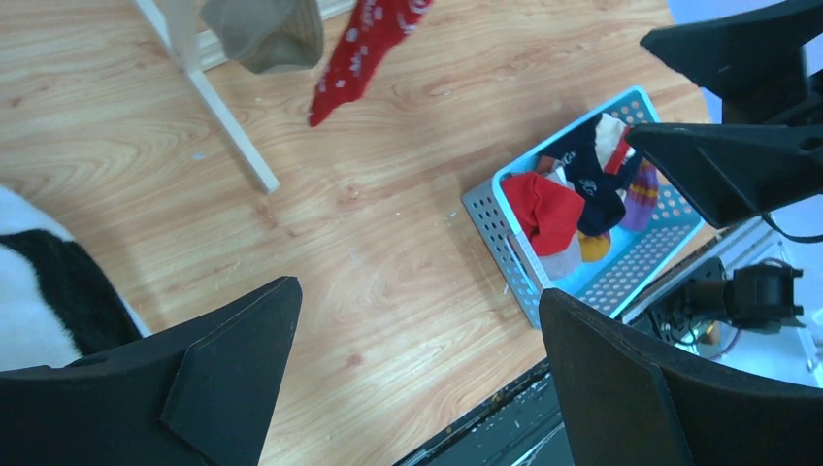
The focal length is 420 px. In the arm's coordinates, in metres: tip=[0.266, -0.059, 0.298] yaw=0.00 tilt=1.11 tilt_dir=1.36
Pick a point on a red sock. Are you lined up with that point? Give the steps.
Red sock: at (376, 31)
Spot straight below the gripper: (300, 306)
Error right in the picture ≈ -0.004 m
Error up in the picture ≈ 0.139 m
Picture right, in the arm's axes = (cos(yaw), sin(yaw)) = (cos(0.00), sin(0.00)) = (1.000, 0.000)
Picture up, in the arm's axes = (-sin(yaw), cos(yaw)) = (0.000, 1.000)
Move = error right × picture right + error up × picture up = -0.004 × (1.000, 0.000) + 0.139 × (0.000, 1.000) = (-0.004, 0.139) m
Goal = tip + move = (0.266, -0.059) + (-0.004, 0.139) = (0.262, 0.080) m
Length of the move = √((-0.004)² + 0.139²) = 0.139 m
Lined up (within 0.02 m)? 0.139 ≥ 0.02, so no
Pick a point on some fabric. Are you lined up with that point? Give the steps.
Fabric: at (267, 29)
Spot straight below the gripper: (300, 306)
Error right in the picture ≈ -0.058 m
Error up in the picture ≈ 0.184 m
Picture right, in the arm's axes = (cos(yaw), sin(yaw)) = (cos(0.00), sin(0.00)) = (1.000, 0.000)
Picture up, in the arm's axes = (-sin(yaw), cos(yaw)) = (0.000, 1.000)
Move = error right × picture right + error up × picture up = -0.058 × (1.000, 0.000) + 0.184 × (0.000, 1.000) = (-0.058, 0.184) m
Goal = tip + move = (0.266, -0.059) + (-0.058, 0.184) = (0.208, 0.125) m
Length of the move = √((-0.058)² + 0.184²) = 0.193 m
Lined up (within 0.02 m)? 0.193 ≥ 0.02, so no
